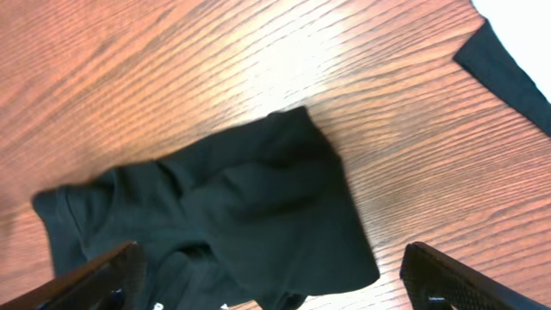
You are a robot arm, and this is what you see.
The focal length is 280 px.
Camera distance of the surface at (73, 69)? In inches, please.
11.3in or so.

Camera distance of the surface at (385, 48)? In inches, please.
9.5in or so.

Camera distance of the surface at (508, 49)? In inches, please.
8.9in or so.

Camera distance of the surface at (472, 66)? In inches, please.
9.2in or so.

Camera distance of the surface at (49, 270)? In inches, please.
13.5in or so.

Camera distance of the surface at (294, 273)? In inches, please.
9.7in or so.

